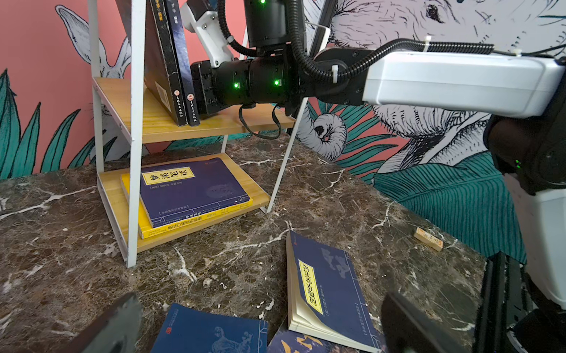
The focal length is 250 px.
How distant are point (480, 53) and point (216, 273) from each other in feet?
1.415

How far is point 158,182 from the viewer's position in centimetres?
42.9

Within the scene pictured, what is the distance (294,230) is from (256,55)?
349 mm

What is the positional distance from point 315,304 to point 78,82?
564 millimetres

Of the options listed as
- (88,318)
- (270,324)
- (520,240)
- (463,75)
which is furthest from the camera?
(520,240)

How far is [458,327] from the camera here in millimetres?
477

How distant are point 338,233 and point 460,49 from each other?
15.71 inches

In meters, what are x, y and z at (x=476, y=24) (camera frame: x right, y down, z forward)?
(0.474, -0.354, 0.645)

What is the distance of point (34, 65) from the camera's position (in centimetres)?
37.5

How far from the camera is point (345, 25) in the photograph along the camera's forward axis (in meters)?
0.840

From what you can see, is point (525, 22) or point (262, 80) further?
point (525, 22)

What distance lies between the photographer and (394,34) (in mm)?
757

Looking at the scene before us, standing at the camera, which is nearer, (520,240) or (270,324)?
(270,324)

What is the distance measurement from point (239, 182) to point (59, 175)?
36.5cm

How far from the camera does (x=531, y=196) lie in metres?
0.321

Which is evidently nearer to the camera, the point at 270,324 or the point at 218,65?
the point at 218,65

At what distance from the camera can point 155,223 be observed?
14.29 inches

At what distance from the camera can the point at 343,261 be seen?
499 mm

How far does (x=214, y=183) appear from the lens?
480mm

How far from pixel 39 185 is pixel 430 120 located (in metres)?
0.953

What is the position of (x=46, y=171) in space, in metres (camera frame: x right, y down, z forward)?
(-0.489, -0.008, 0.461)

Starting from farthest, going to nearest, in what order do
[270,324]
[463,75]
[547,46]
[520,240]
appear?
[520,240]
[547,46]
[270,324]
[463,75]

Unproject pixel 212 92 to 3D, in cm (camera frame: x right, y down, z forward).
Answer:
(-9.9, -10.9, 32.7)
